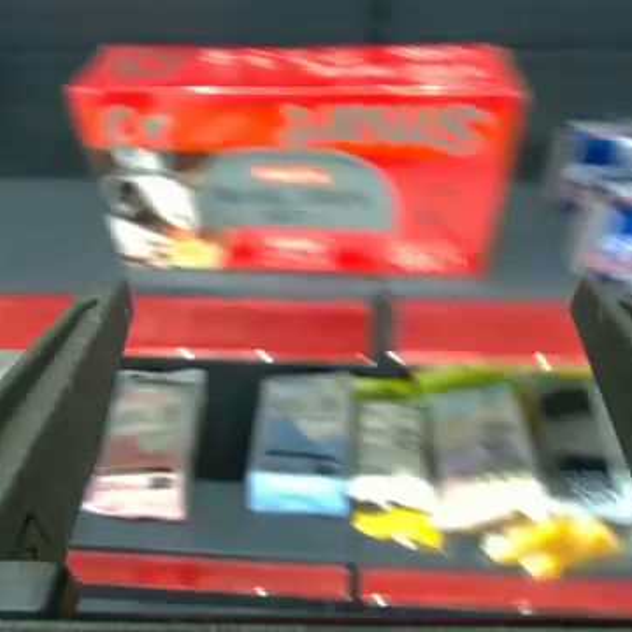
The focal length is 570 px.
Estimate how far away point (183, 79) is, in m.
0.31
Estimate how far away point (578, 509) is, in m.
0.63
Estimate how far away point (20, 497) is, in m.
0.08
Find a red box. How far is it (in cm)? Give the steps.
Location: (290, 158)
Endpoints: (297, 50), (298, 270)
Apparent span = sqrt((298 - 297)**2 + (270 - 50)**2) = 220 px
Physical span ~ 13.2 cm
Distance from the camera = focal length * physical span / apparent span = 570 * 13.2 / 220 = 34.2 cm
